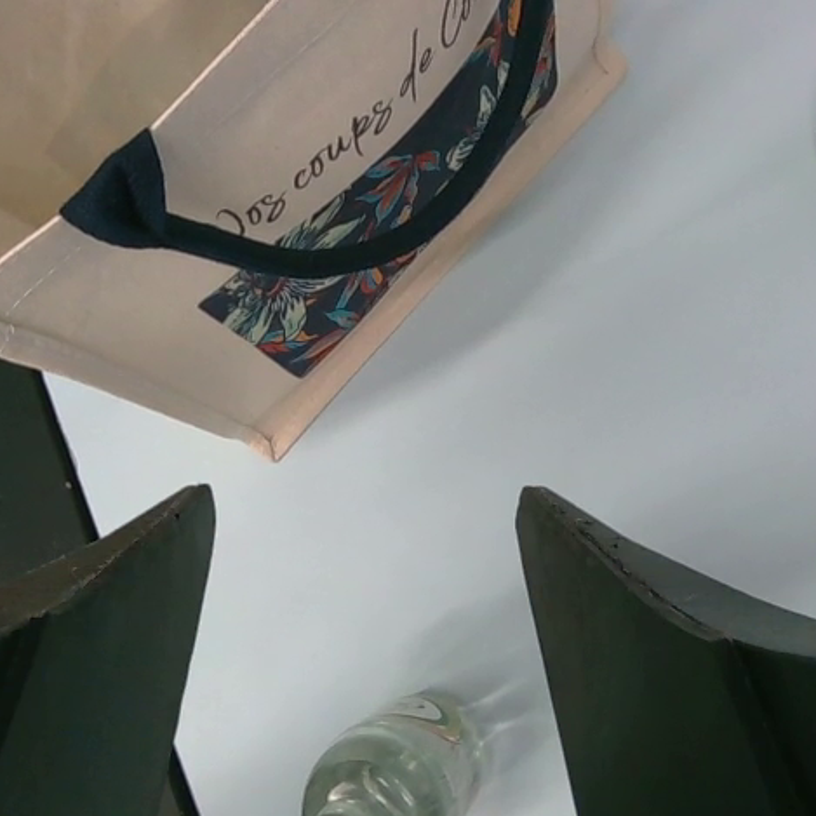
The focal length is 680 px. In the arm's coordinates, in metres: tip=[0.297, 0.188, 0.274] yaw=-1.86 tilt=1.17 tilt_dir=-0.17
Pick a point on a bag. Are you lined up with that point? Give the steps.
Bag: pixel (244, 260)
Where the gripper would land, going straight down: (492, 565)
Gap right in the picture ≈ -0.064 m
Gap up in the picture ≈ 0.098 m
Picture right, in the arm's axes = (cos(yaw), sin(yaw)) = (cos(-1.86), sin(-1.86)) = (-0.285, -0.958)
Picture up, in the arm's axes = (-sin(yaw), cos(yaw)) = (0.958, -0.285)
Move = gap right × picture right + gap up × picture up = -0.064 × (-0.285, -0.958) + 0.098 × (0.958, -0.285) = (0.112, 0.033) m
New position = tip + move = (0.297, 0.188) + (0.112, 0.033) = (0.409, 0.221) m
Distance to move = √(0.112² + 0.033²) = 0.117 m
Lined up (within 0.02 m)? 0.117 ≥ 0.02, so no
